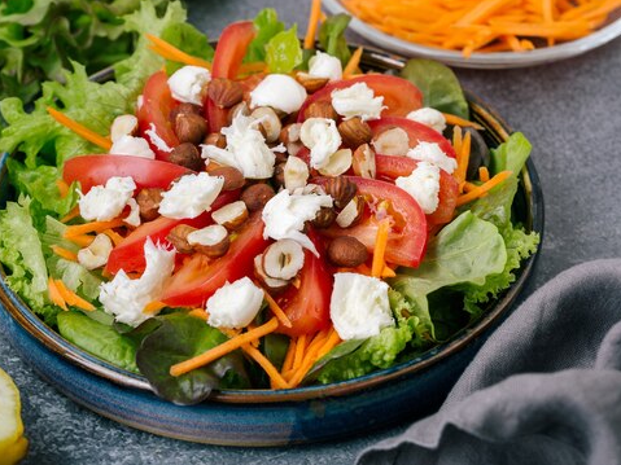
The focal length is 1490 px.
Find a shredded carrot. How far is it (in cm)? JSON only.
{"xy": [223, 349], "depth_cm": 60.4}
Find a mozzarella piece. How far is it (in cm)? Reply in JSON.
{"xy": [140, 288], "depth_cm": 61.4}
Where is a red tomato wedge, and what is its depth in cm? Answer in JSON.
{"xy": [156, 233], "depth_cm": 63.1}
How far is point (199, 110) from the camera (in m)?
0.698
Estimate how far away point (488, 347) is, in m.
0.610
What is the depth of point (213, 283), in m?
0.615
